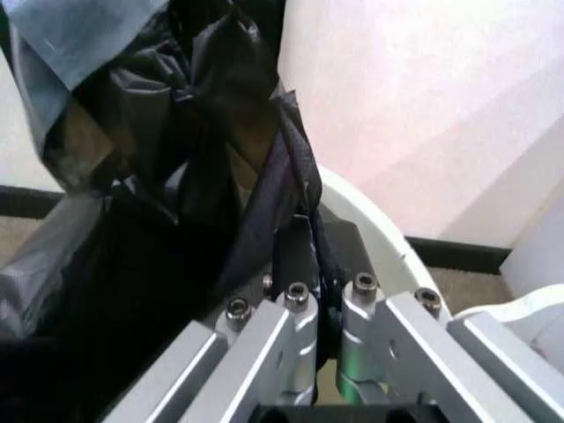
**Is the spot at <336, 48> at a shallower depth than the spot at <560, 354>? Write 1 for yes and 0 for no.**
1

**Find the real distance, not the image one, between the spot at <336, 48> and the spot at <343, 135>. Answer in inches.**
3.7 in.

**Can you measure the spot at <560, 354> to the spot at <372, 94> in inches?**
16.8 in.

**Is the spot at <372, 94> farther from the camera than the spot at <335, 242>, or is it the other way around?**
The spot at <372, 94>.

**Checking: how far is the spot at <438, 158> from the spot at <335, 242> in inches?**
15.3 in.

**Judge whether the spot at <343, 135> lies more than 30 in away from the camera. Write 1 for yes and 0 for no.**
0

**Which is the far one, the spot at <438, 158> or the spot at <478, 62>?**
The spot at <438, 158>.

